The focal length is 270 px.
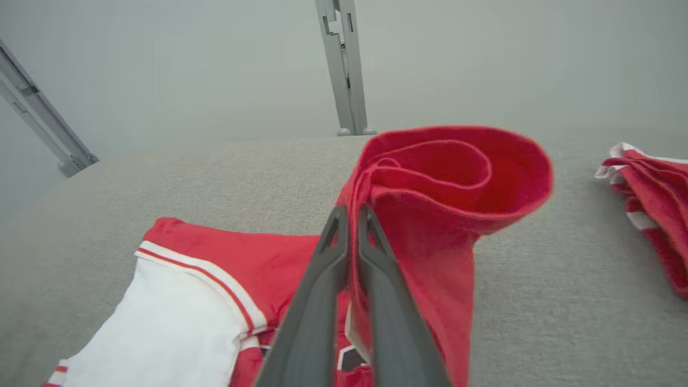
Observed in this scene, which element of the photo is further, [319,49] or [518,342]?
[319,49]

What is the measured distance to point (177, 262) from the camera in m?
0.24

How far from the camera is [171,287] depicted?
8.62 inches

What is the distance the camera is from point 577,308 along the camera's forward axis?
0.575 feet

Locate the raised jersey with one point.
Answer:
(457,178)

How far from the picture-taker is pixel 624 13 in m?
0.47

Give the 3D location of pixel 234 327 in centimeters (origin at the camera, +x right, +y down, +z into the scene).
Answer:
(-7.6, 9.3, 18.1)

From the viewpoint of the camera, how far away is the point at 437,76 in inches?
23.82

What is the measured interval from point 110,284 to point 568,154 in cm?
51.4

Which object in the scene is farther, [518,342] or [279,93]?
[279,93]

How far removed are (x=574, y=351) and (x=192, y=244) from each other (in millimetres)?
305

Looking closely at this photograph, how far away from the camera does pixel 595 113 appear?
0.59 metres

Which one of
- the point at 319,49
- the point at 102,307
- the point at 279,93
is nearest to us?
the point at 102,307

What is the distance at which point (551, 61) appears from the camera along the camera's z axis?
54.6cm

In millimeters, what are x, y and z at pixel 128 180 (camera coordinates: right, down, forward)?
(-349, -19, 421)

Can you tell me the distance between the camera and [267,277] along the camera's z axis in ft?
0.70

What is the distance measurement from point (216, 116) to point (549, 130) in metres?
0.78

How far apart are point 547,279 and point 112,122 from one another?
3.772 ft
